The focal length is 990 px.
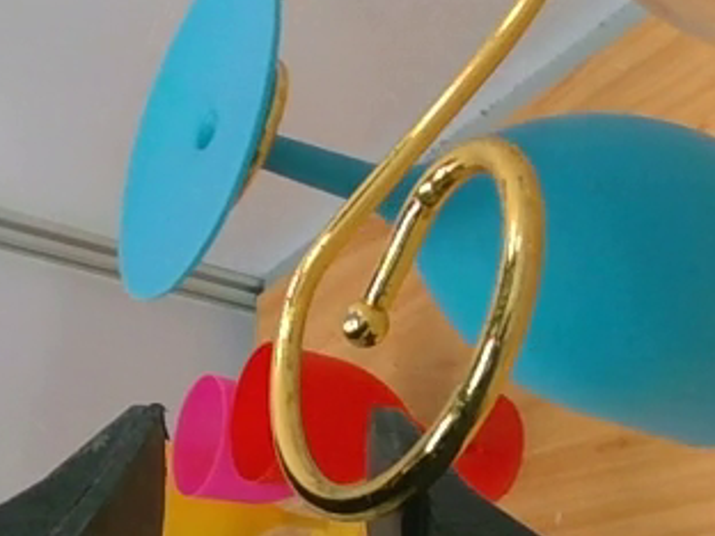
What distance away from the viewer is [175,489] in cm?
66.4

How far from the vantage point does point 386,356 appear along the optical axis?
0.784 metres

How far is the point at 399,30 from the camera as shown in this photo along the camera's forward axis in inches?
27.37

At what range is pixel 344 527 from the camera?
764 millimetres

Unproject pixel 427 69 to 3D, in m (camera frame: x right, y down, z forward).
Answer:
(0.050, -0.145, 0.733)

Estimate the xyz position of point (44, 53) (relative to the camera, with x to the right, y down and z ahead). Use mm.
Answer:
(-231, -158, 720)

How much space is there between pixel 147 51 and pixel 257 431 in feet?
0.977

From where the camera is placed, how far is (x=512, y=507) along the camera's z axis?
612 millimetres

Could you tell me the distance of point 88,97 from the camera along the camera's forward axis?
2.513ft

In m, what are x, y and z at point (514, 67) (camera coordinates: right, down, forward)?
(0.111, -0.143, 0.719)

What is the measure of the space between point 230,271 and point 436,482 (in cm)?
94.9

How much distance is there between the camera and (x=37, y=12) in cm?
67.9

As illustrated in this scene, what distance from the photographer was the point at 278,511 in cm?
74.4

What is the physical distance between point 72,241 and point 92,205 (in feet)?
0.224

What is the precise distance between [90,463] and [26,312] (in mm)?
871

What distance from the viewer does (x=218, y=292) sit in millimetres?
1051

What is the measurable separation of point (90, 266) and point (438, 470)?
3.012 ft
